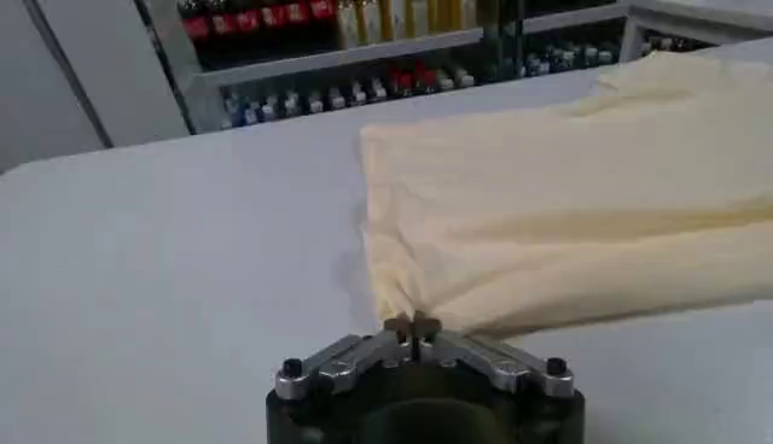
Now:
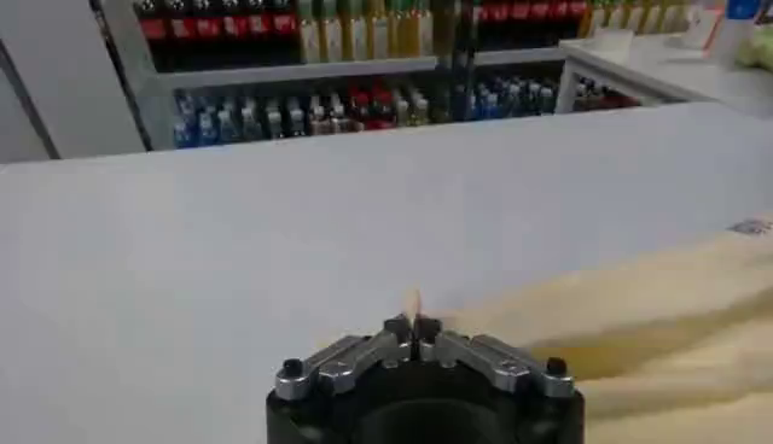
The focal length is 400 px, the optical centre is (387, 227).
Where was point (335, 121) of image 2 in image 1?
hidden
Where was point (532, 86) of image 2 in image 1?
[588, 51]
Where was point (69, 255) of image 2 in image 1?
[111, 236]
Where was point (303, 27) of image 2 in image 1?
[340, 10]
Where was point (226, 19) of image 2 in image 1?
[264, 11]
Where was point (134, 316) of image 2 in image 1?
[171, 294]
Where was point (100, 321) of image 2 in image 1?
[137, 300]
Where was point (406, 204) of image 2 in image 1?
[461, 166]
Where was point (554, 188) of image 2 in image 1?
[637, 138]
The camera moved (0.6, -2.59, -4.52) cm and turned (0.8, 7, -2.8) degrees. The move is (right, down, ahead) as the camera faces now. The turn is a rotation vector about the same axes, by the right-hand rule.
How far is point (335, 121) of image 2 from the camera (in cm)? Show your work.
Same point in image 1: hidden, so can't triangulate
Depth by eye ≈ 134.6 cm
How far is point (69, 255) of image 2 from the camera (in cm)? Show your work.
Same point in image 1: (111, 236)
Lens distortion: small
Without the rotation = (111, 236) rotated by (-0.8, -7, 2.8) degrees = (31, 227)
Disparity in x = 31 − 69 = -38 px
Pixels from centre = 31 − 387 = -356 px
Depth = (focal length × move right − pixels from centre × move ahead) / disparity = (400 × 0.6 − (-356) × (-4.52)) / (-38) = (240 − 1609.12) / (-38) = -1369.12 / (-38) = 36.0 cm
